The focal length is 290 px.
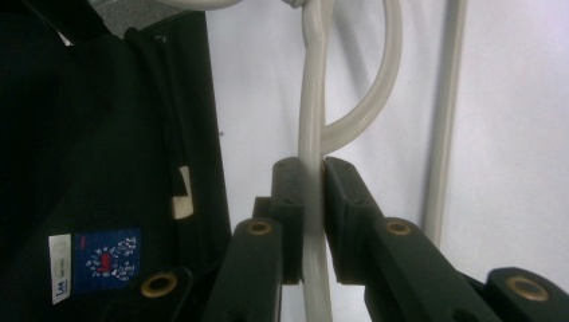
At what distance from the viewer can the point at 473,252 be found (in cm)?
14.4

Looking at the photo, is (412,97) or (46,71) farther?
(46,71)

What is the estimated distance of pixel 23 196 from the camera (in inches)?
8.42

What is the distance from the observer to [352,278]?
78 millimetres

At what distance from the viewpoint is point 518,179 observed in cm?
14.7

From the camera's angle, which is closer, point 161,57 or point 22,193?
point 22,193

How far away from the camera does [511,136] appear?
15.3 cm

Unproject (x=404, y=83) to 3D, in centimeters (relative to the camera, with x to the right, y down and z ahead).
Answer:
(7.3, -4.7, 17.5)

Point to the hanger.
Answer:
(312,101)

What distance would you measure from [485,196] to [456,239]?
0.088 ft

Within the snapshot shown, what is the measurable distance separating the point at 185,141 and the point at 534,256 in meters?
0.253

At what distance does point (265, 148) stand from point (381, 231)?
12.7cm

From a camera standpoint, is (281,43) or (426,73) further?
(281,43)

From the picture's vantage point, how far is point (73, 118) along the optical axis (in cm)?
24.4

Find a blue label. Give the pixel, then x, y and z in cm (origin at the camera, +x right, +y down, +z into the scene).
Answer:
[106, 262], at (-13.1, 7.5, 21.5)

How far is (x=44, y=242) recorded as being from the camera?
0.199 meters

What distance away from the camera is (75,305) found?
208mm

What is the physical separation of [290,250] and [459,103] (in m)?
0.146

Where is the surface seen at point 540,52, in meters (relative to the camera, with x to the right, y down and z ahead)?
(0.142, -0.061, 0.161)
